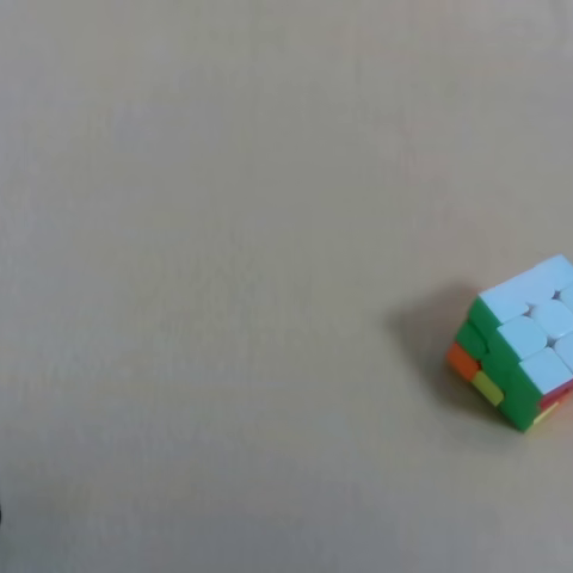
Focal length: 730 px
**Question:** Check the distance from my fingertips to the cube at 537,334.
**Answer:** 24.8 cm

